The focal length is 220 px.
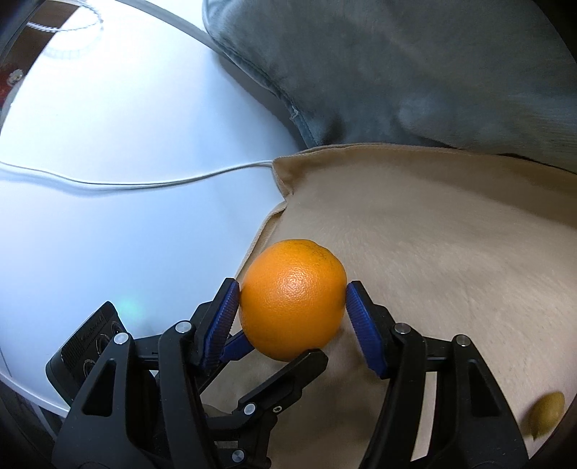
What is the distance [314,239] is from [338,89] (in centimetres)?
13.9

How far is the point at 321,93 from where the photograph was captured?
0.559 feet

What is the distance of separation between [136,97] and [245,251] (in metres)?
0.214

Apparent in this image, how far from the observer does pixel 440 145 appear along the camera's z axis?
129mm

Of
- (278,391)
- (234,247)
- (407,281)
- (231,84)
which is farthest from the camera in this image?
(234,247)

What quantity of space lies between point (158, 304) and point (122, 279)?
0.167 ft

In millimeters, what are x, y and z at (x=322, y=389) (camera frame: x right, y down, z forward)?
(26, 127, 141)

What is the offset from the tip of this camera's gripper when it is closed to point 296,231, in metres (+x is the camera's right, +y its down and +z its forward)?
(0.005, -0.033, 0.104)

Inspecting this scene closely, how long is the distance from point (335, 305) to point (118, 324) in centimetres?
15.5

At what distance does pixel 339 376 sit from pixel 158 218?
8.48 inches

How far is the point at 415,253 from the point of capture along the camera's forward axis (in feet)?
0.449

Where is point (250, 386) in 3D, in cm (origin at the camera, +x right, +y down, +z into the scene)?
(-4.1, 16.5, 18.5)

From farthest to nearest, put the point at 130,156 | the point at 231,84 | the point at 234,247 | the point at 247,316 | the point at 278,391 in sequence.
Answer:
the point at 234,247 > the point at 231,84 > the point at 130,156 > the point at 247,316 > the point at 278,391

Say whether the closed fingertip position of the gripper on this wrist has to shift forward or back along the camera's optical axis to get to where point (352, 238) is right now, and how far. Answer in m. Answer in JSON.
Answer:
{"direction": "forward", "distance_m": 0.052}

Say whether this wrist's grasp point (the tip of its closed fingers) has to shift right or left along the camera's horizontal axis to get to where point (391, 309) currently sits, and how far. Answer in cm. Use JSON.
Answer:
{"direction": "right", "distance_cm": 6.9}

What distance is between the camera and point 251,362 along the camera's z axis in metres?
0.200

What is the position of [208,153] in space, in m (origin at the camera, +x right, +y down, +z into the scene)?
(-0.084, -0.076, 0.207)

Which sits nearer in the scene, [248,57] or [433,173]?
[433,173]

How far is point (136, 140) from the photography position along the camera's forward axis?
160mm

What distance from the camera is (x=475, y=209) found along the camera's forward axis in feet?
0.364

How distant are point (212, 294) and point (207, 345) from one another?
196 mm

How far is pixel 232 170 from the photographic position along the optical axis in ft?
0.747

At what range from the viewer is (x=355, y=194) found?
0.194m

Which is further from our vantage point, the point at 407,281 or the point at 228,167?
the point at 228,167

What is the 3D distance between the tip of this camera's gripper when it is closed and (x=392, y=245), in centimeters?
8.2

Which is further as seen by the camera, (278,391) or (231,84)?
(231,84)

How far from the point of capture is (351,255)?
0.578 feet
